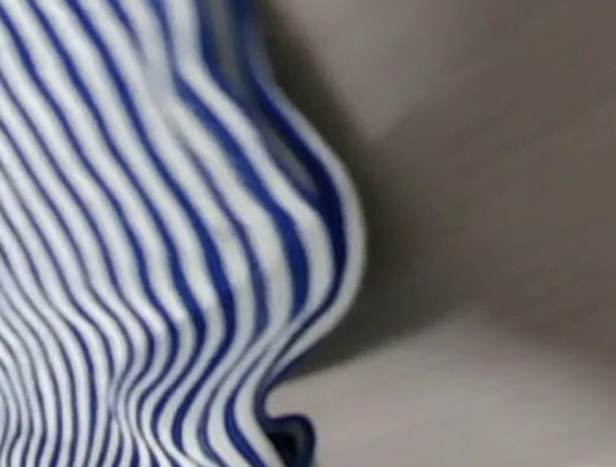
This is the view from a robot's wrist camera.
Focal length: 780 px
closest to lens, pixel [284, 195] or pixel [160, 352] - pixel [284, 195]
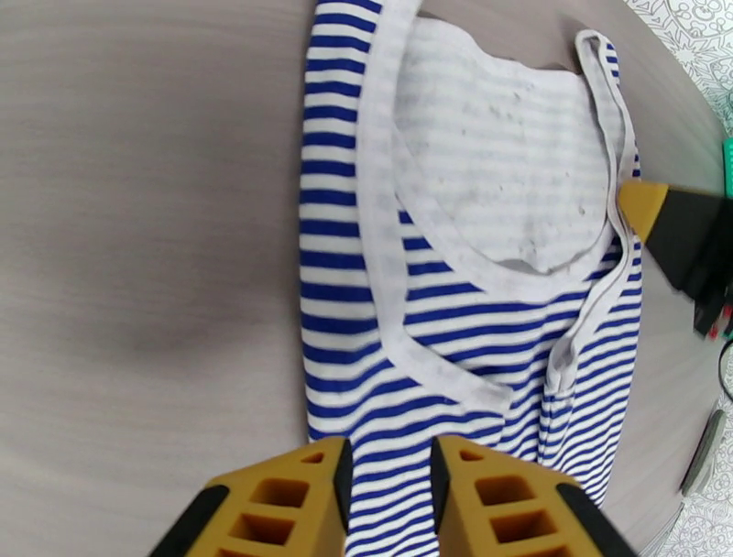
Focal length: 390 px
closest to lens, pixel [397, 213] or pixel [652, 507] - pixel [397, 213]
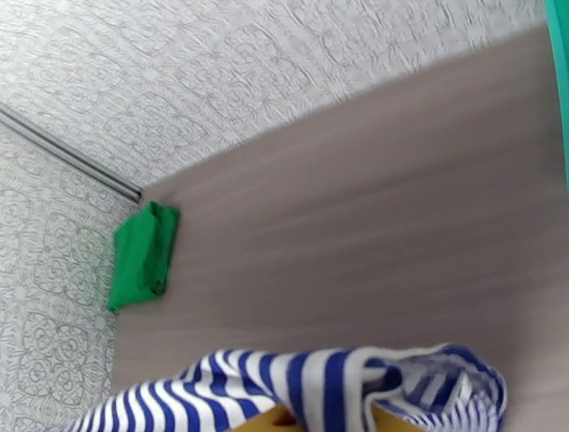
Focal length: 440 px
closest to lens, pixel [176, 58] or pixel [237, 159] - pixel [176, 58]
